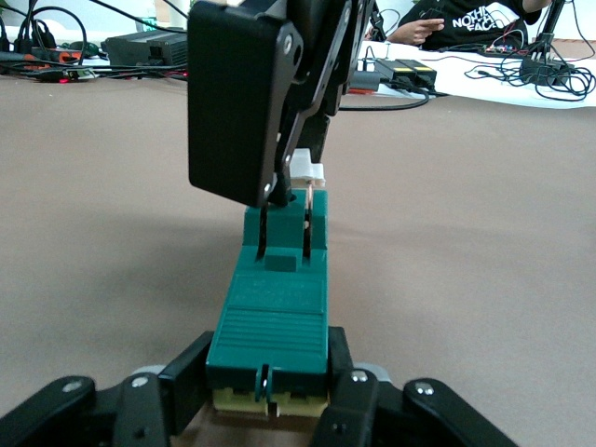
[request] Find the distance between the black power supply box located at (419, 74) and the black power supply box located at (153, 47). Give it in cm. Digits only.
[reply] 46.9
